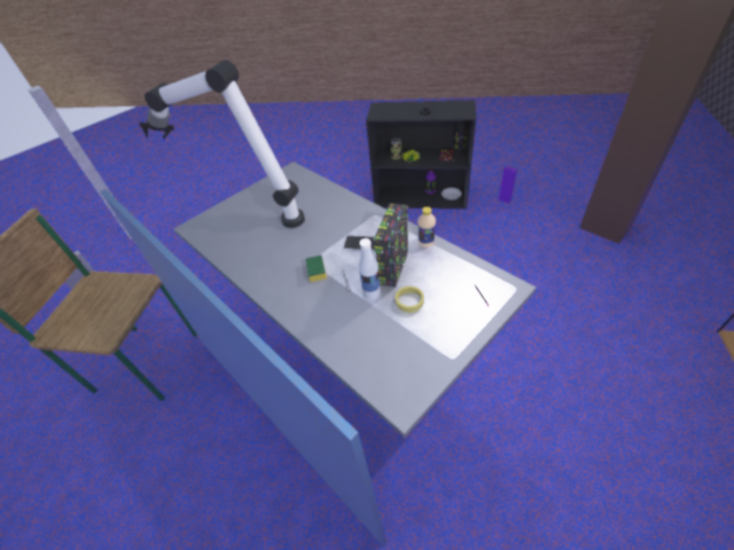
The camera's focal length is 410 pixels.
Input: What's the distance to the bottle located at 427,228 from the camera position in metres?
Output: 1.43 m
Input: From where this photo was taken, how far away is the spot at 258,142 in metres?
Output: 1.41 m
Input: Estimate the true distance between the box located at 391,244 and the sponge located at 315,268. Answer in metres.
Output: 0.33 m
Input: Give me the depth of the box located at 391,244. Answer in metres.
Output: 1.23 m
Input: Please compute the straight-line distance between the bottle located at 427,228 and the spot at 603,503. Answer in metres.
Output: 1.22 m
